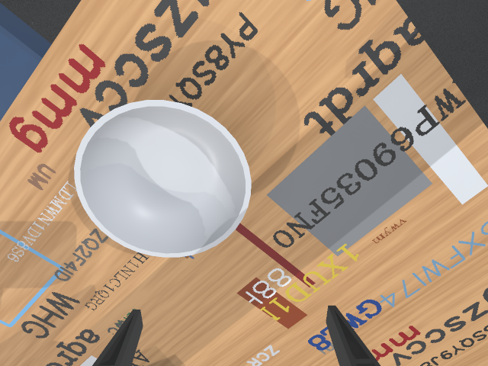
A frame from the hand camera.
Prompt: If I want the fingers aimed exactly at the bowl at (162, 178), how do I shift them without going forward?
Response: You'd go 42 millimetres to the left and 24 millimetres up.

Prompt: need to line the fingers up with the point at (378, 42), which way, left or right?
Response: That's right.

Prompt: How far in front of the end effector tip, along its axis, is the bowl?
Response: 83 millimetres ahead.

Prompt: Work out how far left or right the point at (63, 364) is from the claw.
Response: 141 millimetres to the left.

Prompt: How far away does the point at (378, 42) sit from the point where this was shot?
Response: I'd say 168 millimetres.

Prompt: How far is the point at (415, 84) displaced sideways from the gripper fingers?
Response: For the point at (415, 84): 100 millimetres to the right.

